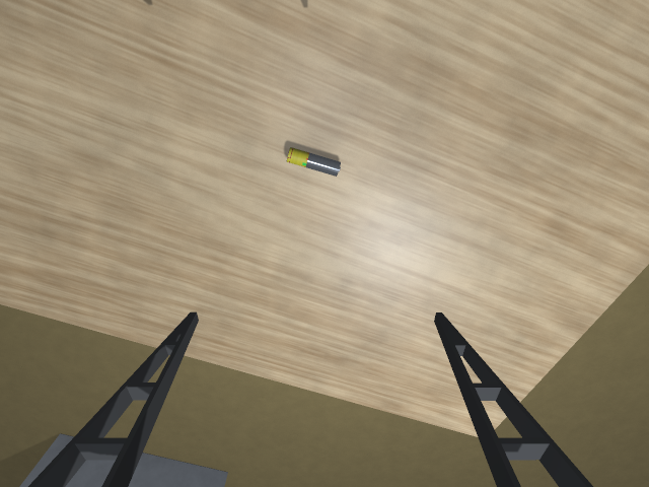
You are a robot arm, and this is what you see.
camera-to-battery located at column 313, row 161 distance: 31.2 cm
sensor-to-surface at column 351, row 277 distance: 38.3 cm
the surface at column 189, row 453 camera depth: 170.8 cm
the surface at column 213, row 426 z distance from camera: 161.8 cm
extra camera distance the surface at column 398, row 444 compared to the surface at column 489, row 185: 133.3 cm
